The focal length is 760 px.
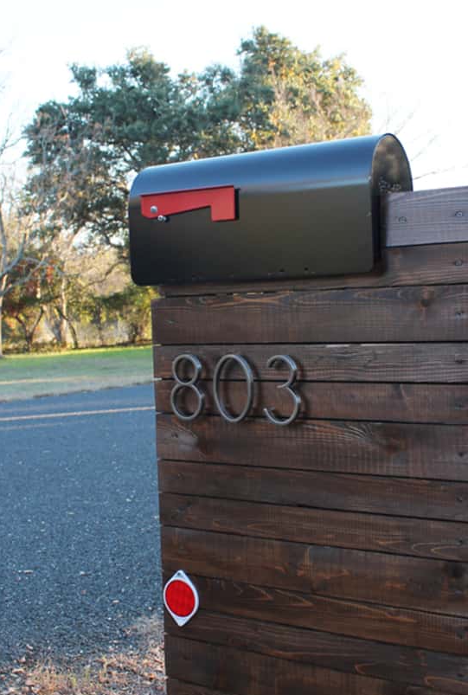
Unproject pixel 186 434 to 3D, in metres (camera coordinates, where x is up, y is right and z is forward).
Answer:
(-0.24, -0.13, 2.05)

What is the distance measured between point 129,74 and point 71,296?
28.6ft

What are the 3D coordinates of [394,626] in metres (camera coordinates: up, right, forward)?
(-0.66, 0.38, 1.78)

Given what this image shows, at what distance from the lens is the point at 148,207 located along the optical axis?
1990 mm

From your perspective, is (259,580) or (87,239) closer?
(259,580)

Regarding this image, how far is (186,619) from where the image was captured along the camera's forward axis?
2.07 metres

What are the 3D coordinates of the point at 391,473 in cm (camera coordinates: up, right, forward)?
(-29, 37, 177)

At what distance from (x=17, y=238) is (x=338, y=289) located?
87.7 feet

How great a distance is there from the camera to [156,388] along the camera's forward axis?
2.15m

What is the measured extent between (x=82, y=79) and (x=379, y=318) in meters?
27.7

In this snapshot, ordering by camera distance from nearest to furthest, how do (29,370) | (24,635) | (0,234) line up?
(24,635) → (29,370) → (0,234)

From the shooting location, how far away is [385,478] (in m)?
1.78

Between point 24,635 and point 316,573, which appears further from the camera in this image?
point 24,635

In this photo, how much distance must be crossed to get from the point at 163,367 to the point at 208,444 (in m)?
0.25

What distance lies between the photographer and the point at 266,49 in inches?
1069

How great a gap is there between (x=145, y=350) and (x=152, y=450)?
18.4 m

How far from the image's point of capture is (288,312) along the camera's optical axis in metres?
1.88

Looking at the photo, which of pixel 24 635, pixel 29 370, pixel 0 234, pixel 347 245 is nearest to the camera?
pixel 347 245

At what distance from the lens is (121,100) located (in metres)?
26.5

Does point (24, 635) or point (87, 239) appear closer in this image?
point (24, 635)

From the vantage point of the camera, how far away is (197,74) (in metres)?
27.2

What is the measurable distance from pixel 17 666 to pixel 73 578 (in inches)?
39.6

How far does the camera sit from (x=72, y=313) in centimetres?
3059
